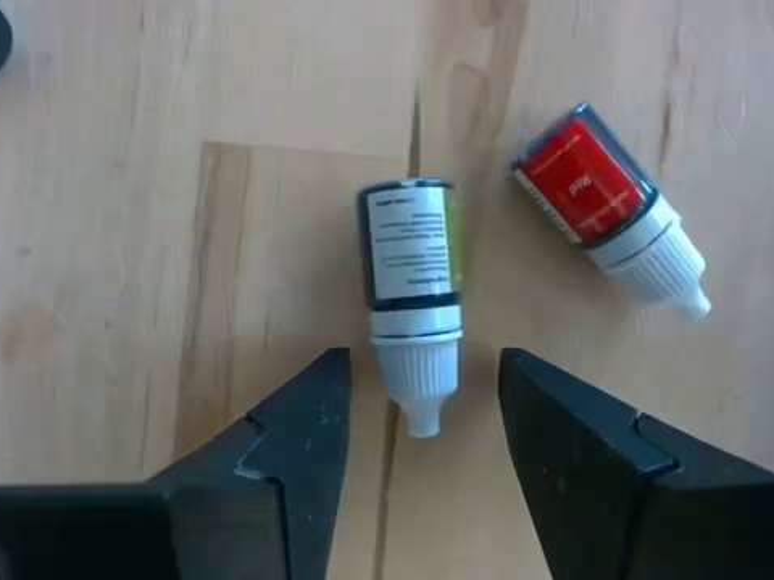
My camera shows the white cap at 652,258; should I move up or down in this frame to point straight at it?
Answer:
up
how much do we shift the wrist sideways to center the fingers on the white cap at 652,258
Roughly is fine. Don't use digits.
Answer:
four centimetres to the right
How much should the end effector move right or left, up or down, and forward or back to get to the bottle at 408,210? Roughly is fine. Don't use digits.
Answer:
one centimetre to the left, four centimetres up and zero centimetres back
